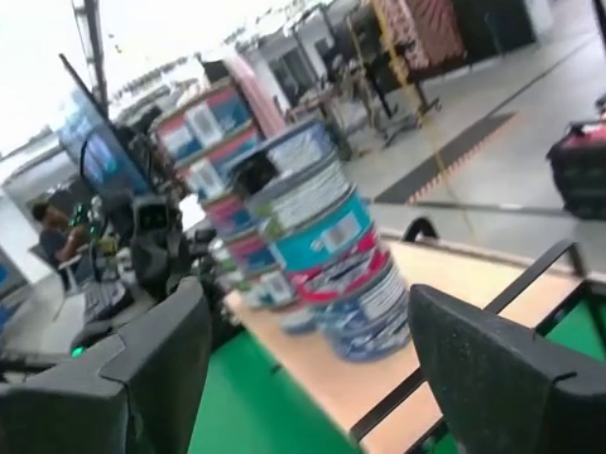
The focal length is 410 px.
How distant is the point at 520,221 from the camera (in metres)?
2.306

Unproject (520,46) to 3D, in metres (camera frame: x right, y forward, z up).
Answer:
(2.535, 4.919, 2.121)

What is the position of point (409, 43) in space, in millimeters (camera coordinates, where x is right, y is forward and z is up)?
(1245, 4882, 2163)

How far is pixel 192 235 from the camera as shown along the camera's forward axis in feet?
2.026

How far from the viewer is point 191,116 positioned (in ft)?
1.105

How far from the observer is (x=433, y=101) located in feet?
17.216

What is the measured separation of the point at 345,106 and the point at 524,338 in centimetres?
520.4

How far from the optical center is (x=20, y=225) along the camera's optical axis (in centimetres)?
379.8

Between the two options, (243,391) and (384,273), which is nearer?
(384,273)

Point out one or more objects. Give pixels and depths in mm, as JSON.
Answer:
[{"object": "stacks", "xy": [332, 251], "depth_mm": 301}]

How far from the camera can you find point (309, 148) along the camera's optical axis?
286mm

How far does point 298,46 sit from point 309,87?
1.585ft

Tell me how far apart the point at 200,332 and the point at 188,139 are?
0.281 m

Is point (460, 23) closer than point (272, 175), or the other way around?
point (272, 175)

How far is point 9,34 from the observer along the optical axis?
3.530 metres

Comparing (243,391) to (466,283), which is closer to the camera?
(466,283)

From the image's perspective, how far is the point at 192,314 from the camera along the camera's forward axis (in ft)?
0.281

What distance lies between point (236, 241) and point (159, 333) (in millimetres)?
310
